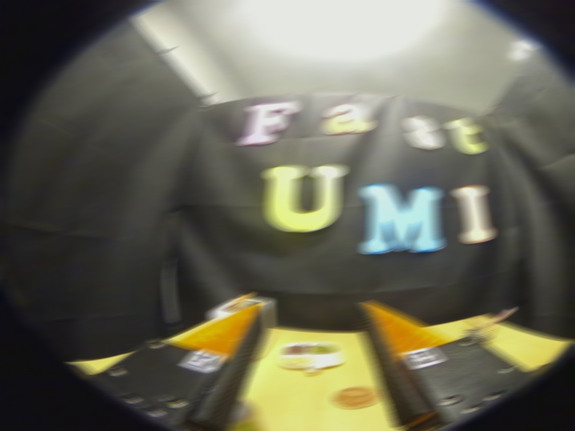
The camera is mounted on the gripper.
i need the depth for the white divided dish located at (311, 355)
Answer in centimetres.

approx. 44.3 centimetres

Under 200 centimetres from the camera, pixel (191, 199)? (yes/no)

yes

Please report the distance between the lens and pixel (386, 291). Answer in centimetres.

approx. 67.3 centimetres

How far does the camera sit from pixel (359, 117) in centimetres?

approx. 89.9 centimetres

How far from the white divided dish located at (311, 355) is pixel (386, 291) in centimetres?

approx. 40.1 centimetres

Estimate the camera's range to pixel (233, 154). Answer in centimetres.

approx. 93.2 centimetres

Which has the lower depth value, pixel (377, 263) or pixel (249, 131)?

pixel (377, 263)

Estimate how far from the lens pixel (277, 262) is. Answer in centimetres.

approx. 77.0 centimetres

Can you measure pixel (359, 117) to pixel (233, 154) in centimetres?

approx. 64.3 centimetres

